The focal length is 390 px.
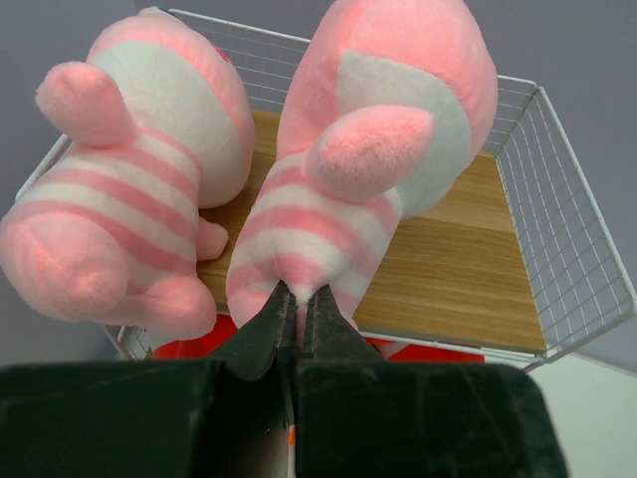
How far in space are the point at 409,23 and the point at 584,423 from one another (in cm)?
75.1

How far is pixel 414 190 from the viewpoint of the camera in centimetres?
16.0

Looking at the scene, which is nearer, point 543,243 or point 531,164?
point 543,243

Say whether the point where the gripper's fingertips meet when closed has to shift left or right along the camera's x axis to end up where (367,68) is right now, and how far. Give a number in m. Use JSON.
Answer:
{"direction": "right", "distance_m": 0.021}

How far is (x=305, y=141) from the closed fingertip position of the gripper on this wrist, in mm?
56

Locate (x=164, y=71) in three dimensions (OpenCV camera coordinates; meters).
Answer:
(-0.075, -0.083, 0.185)

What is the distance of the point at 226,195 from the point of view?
0.242 m

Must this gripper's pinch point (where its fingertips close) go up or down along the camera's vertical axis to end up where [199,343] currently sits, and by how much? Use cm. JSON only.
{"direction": "down", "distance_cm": 5.7}

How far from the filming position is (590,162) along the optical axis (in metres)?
0.426

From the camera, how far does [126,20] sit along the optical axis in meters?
0.193

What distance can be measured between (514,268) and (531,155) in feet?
0.307

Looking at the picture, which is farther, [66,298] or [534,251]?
[534,251]

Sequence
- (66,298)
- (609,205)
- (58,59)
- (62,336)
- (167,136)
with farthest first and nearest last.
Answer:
(62,336)
(609,205)
(58,59)
(167,136)
(66,298)

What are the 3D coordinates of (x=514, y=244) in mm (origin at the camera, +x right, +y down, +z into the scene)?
(145, 0, 291)

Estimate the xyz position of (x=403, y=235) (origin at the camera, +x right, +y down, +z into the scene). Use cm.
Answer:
(5.9, -0.7, 28.1)

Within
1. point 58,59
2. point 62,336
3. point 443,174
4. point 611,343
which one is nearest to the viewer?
point 443,174

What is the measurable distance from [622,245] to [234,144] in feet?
1.716

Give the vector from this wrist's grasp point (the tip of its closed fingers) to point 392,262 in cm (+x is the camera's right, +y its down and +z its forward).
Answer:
(5.4, -0.4, 11.6)

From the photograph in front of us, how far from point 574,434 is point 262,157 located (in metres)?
0.676

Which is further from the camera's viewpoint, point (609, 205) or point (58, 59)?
point (609, 205)

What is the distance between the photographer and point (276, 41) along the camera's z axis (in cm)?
30.3

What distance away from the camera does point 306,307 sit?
0.112m

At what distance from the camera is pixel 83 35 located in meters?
0.388

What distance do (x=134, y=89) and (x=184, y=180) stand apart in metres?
0.046

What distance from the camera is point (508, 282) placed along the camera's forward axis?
0.270 metres

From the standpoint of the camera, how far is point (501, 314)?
0.254 metres
